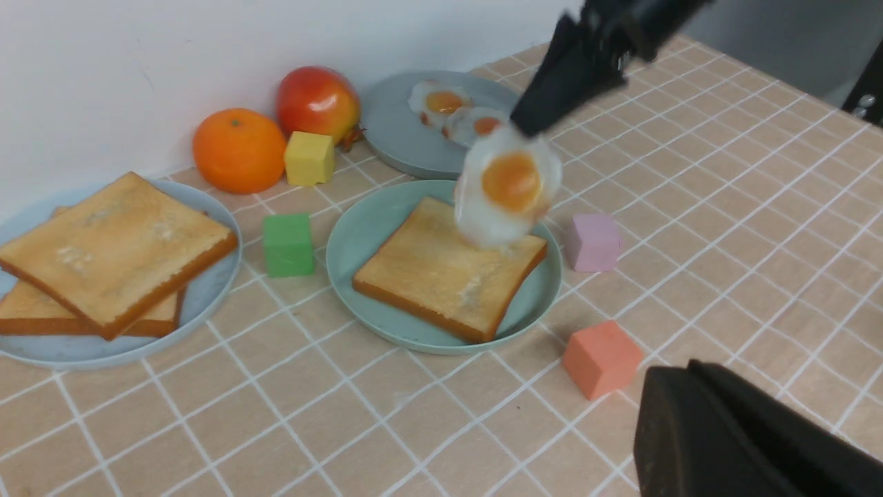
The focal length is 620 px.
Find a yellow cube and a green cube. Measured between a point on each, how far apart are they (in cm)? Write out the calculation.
Yellow cube: pixel (311, 147), depth ≈ 55.9 cm
Green cube: pixel (286, 237), depth ≈ 48.3 cm
Gap in the image plane ≈ 8.3 cm
Depth gap = 55.9 − 48.3 = 7.6 cm
Distance = √(gap in the image plane² + depth gap²) = √(8.3² + 7.6²) = 11.3 cm
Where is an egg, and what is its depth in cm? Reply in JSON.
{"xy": [437, 99], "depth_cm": 66.8}
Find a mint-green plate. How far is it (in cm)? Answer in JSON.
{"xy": [366, 225], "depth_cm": 54.7}
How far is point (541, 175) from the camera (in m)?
0.421
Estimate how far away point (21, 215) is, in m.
0.504
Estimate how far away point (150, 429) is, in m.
0.401
